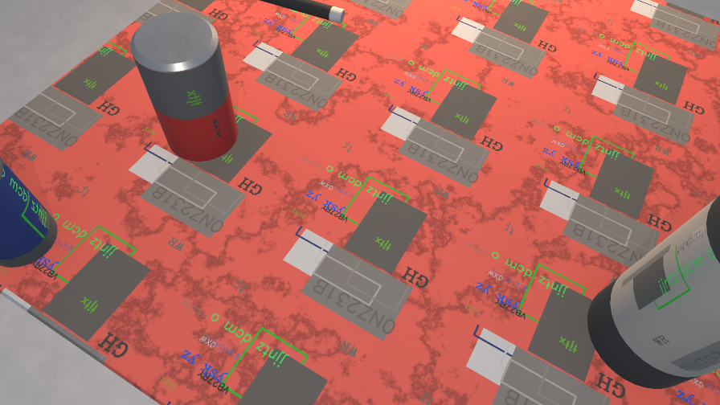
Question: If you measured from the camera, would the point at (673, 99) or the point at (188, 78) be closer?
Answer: It's the point at (188, 78).

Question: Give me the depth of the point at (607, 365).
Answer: Close to 408 mm.

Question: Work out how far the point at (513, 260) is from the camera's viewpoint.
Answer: It's roughly 451 mm from the lens.

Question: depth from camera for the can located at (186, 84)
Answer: Around 396 mm.

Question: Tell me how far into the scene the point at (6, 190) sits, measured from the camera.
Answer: 364 mm, roughly.

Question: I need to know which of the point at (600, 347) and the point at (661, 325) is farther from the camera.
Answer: The point at (600, 347) lies farther out.

